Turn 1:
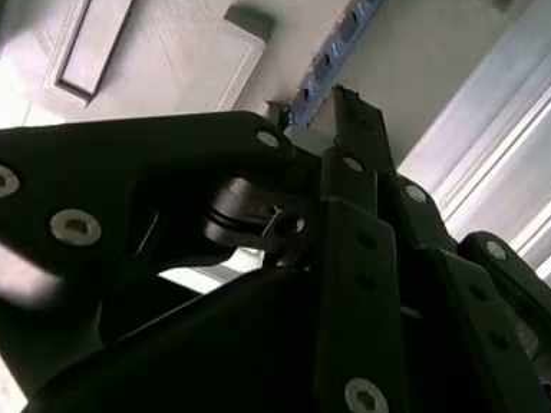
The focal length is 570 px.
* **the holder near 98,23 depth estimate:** 20 centimetres.
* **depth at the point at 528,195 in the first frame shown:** 24 centimetres.
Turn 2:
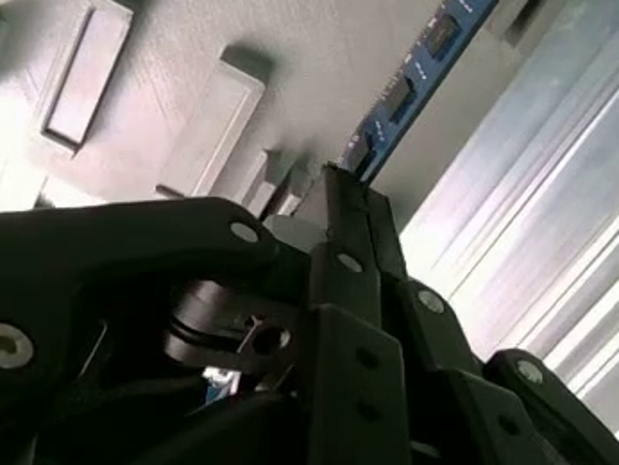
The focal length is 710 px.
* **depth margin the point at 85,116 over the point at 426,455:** 15 centimetres.
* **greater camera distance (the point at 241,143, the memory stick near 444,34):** The point at 241,143.
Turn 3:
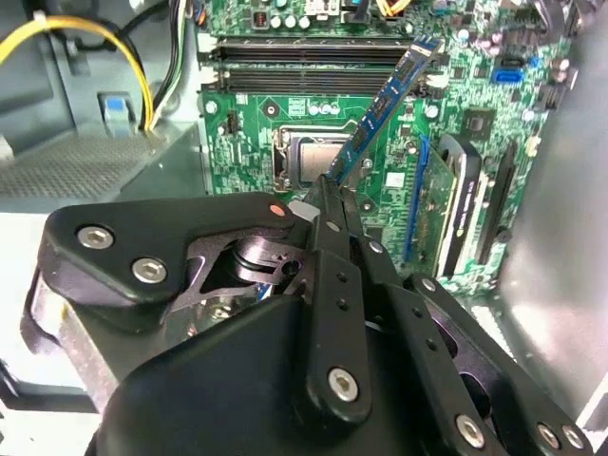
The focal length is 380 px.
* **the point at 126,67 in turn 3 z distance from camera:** 27 centimetres.
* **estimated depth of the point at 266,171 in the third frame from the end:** 11 centimetres.
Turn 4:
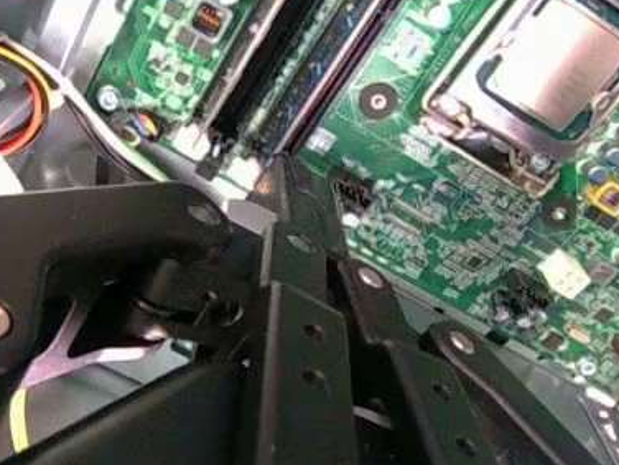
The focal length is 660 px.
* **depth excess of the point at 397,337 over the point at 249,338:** 2 centimetres.
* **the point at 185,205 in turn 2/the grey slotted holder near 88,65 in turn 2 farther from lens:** The grey slotted holder near 88,65 in turn 2.
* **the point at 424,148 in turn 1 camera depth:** 23 centimetres.
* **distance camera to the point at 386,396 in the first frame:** 7 centimetres.
